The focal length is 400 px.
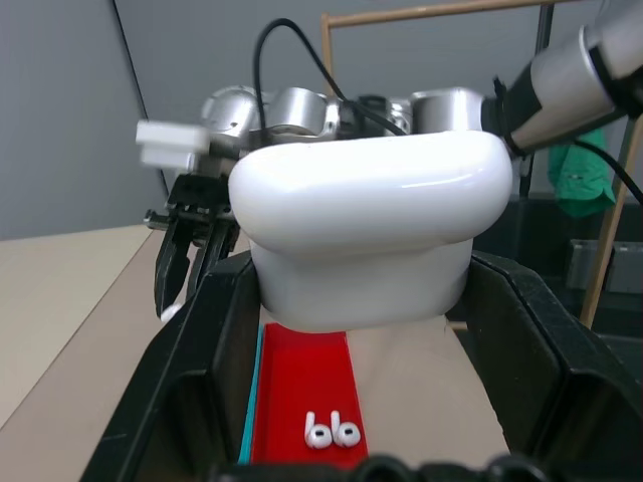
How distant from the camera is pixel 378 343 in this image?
33.8 cm

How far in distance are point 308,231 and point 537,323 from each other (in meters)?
0.04

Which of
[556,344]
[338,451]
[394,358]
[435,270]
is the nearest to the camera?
[556,344]

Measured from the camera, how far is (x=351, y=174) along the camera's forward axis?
0.227 ft

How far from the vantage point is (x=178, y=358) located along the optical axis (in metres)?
0.06

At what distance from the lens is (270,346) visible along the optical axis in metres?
0.34

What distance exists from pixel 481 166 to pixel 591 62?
0.825ft

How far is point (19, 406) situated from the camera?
1.073 ft

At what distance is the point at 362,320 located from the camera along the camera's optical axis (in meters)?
0.09

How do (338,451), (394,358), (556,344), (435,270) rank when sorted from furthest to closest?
(394,358) → (338,451) → (435,270) → (556,344)

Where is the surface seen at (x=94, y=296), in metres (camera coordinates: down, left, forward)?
(0.065, 0.273, 0.474)

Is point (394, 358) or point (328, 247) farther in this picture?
point (394, 358)

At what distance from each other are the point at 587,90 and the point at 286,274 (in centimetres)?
27.1

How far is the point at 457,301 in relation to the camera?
9.1 centimetres

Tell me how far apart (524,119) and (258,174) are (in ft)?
0.94

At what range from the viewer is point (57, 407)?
1.053 ft

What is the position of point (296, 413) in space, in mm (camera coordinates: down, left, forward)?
(121, 17, 280)

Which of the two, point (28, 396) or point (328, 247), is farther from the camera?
point (28, 396)

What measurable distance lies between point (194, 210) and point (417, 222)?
0.23m

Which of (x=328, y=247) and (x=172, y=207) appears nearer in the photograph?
(x=328, y=247)

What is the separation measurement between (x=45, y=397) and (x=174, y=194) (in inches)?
8.75

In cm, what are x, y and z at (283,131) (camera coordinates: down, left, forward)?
(-8.3, 2.8, 29.3)

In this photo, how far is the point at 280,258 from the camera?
8.4cm
